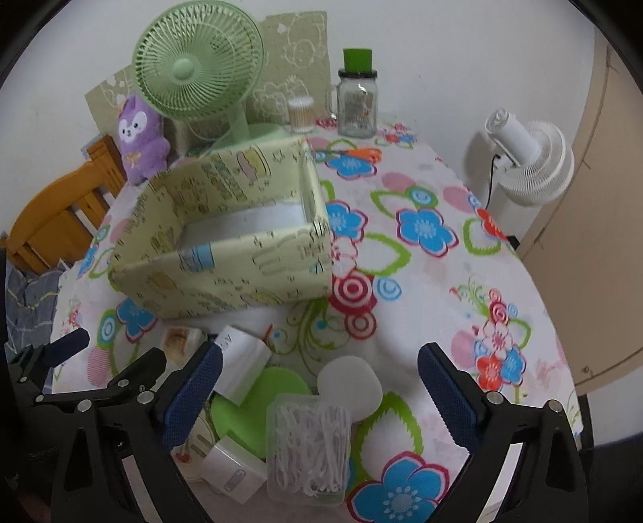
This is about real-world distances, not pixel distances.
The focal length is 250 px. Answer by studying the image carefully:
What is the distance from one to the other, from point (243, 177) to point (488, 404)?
30.1 cm

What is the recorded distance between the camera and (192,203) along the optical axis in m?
0.282

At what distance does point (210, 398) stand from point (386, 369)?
0.158 meters

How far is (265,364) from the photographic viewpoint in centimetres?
19.7

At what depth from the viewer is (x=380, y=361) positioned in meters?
0.203

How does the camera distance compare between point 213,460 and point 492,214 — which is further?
point 492,214

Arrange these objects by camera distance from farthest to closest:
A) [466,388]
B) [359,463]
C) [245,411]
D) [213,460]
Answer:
[245,411] → [359,463] → [213,460] → [466,388]

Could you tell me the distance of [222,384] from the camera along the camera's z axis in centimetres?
16.6

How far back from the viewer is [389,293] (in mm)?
239

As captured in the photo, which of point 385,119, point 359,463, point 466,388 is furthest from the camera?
point 385,119

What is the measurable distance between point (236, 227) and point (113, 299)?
0.701 feet

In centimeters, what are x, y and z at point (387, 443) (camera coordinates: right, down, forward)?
(5.5, 13.6, 16.2)

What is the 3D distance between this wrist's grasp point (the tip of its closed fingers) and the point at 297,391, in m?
0.083

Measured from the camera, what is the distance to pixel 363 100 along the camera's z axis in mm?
359

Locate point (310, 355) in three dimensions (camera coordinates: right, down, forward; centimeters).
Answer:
(-0.8, 7.0, 21.0)

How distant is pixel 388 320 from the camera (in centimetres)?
22.4

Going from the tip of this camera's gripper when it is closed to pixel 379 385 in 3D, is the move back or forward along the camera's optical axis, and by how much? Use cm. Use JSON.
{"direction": "forward", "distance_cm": 4.9}

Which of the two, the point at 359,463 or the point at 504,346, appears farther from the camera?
the point at 504,346

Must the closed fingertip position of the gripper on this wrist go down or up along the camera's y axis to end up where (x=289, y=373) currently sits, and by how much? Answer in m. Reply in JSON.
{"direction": "down", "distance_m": 0.046}

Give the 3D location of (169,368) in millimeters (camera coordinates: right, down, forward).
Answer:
(-134, 83, 180)

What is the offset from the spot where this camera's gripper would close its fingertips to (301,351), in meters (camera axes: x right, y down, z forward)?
(-0.017, 0.030, 0.084)

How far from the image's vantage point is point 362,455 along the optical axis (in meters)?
0.158

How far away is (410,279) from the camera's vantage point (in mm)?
246

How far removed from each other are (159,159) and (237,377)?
1.621ft

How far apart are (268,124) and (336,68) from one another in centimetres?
20.6

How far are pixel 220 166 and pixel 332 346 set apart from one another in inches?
9.10

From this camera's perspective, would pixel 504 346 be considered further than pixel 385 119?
No
